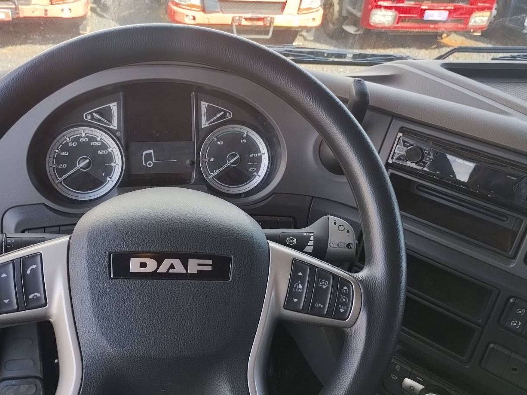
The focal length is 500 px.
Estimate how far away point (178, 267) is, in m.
0.449
